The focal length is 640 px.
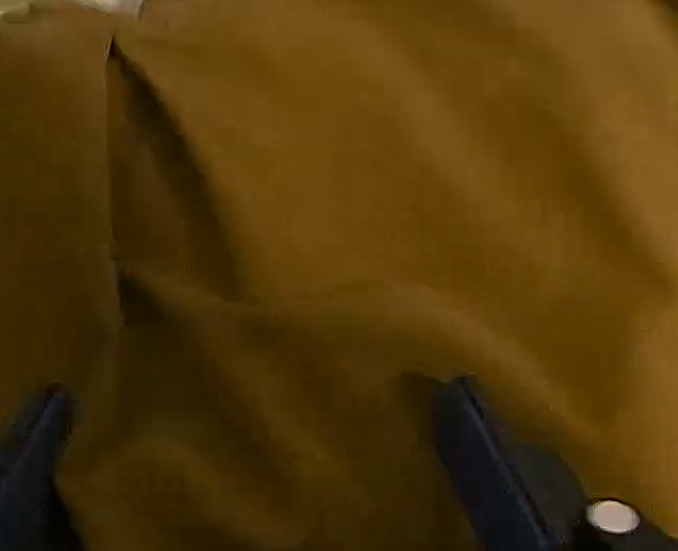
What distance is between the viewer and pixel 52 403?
9.7 cm

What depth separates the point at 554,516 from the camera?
77 mm

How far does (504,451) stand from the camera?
91 millimetres

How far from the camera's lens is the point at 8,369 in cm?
10.7

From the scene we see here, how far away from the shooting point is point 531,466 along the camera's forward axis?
8.7 cm

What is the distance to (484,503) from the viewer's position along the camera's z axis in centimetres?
9.0

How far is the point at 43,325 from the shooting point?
113mm

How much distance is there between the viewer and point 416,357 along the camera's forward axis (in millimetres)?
120

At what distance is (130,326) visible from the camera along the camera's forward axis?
0.399 ft
